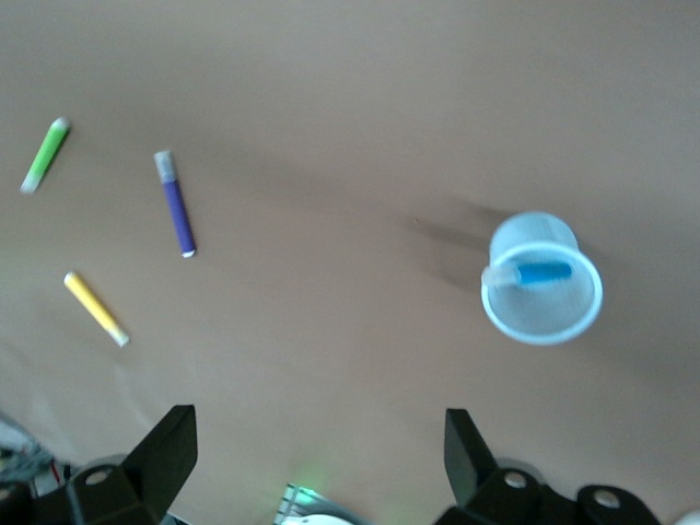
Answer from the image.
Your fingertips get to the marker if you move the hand 0.182 m right, 0.027 m up and 0.215 m forward.
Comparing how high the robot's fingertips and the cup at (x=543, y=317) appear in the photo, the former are lower.
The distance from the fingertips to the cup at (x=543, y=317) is 0.286 m.
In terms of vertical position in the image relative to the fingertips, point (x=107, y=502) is further down.
